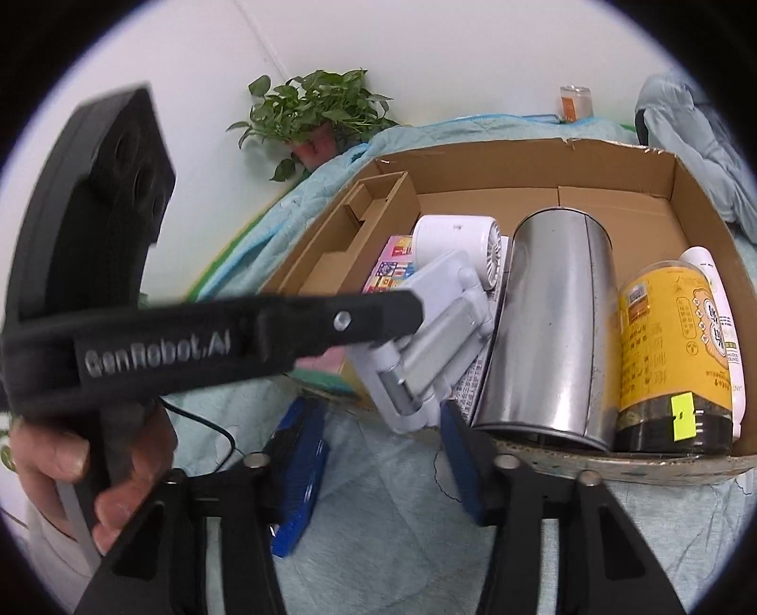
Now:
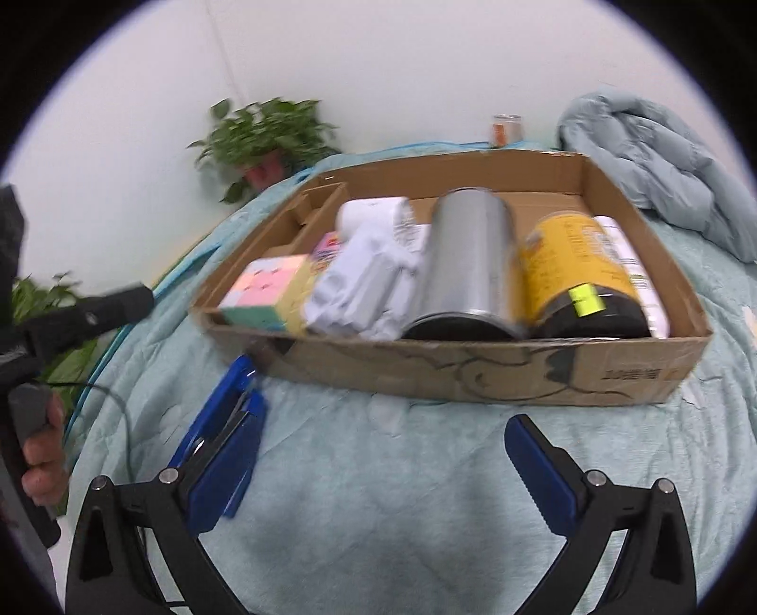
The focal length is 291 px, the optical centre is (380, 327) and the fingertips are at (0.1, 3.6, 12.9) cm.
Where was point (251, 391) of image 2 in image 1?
[311, 433]
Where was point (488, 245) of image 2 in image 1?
[589, 318]
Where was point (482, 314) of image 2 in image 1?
[574, 432]
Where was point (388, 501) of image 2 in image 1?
[444, 563]
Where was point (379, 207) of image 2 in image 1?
[465, 235]
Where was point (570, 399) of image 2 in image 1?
[637, 480]
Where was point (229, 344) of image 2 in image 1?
[289, 383]
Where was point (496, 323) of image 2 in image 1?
[586, 440]
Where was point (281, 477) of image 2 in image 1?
[340, 524]
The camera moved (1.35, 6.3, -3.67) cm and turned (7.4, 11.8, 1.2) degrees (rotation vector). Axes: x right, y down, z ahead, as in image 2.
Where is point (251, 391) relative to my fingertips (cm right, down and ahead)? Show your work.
In image 1: (311, 433)
Lens distortion: small
Without the rotation = (311, 433) rotated by (-7.4, -11.8, -1.2) degrees = (240, 491)
Disparity in y = 491 - 391 = 100 px
Pixels from centre = 491 - 327 = 164 px
Depth = (focal length * move down - pixels from centre * move ahead) / disparity = (291 * 6.3 - 164 * (-3.67)) / 100 = (1833.3 - (-601.88)) / 100 = 2435.18 / 100 = 24.4 cm
Right of the camera: about -11.8 cm
Down from the camera: about 5.9 cm
From the fingertips = (right, down, depth) - fingertips = (-11.8, 5.9, 24.4) - (0.1, 3.6, 12.9) = (-11.9, 2.3, 11.5) cm
Between the fingers? no
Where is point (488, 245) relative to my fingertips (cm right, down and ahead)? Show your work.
In image 1: (589, 318)
Lens distortion: significant, but it mostly cancels in the depth
Without the rotation = (589, 318) rotated by (-7.4, -11.8, -1.2) degrees = (510, 351)
Disparity in y = 351 - 245 = 106 px
Pixels from centre = 351 - 327 = 24 px
Depth = (focal length * move down - pixels from centre * move ahead) / disparity = (291 * 6.3 - 24 * (-3.67)) / 106 = (1833.3 - (-88.08)) / 106 = 1921.38 / 106 = 18.1 cm
Right of the camera: about 7.3 cm
Down from the camera: about -5.5 cm
From the fingertips = (right, down, depth) - fingertips = (7.3, -5.5, 18.1) - (0.1, 3.6, 12.9) = (7.2, -9.1, 5.2) cm
Between the fingers? no
